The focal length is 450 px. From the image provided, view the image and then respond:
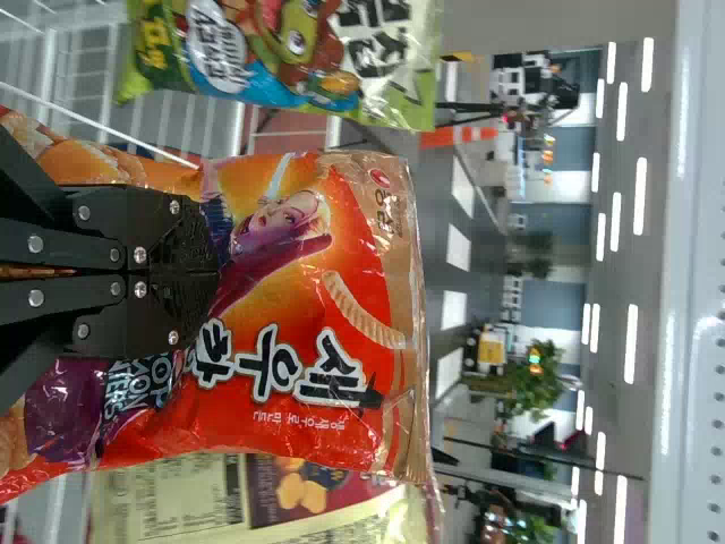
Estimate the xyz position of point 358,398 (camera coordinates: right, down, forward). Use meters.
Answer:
(-0.004, 0.051, 0.177)

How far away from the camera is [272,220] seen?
0.190 meters

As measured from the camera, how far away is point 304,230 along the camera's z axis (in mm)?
185

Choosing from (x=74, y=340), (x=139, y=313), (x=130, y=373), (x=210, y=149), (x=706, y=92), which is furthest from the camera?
(x=210, y=149)

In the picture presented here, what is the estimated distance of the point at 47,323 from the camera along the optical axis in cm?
11.1

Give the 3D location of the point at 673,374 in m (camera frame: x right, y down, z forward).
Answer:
(0.185, 0.064, 0.268)

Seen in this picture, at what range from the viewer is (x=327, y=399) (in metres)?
0.177

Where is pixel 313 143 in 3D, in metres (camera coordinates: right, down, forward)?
(-0.046, -0.108, 0.381)

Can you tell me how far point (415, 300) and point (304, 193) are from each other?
66 mm

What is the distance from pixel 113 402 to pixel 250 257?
76mm

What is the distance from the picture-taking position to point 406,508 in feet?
1.049

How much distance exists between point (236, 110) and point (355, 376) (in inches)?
12.28

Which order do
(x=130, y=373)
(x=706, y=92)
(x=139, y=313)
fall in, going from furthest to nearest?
(x=706, y=92)
(x=130, y=373)
(x=139, y=313)

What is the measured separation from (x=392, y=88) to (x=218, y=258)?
209mm

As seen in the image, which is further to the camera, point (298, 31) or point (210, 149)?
point (210, 149)

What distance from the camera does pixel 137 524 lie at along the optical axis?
0.273 m

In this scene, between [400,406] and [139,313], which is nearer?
[139,313]

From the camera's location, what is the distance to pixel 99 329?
12.2cm

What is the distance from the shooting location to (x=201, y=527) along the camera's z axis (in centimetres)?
27.5

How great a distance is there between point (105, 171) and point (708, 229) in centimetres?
32.2

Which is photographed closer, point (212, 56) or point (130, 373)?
point (130, 373)

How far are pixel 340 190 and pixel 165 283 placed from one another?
0.261 ft

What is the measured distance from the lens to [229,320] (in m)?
0.176
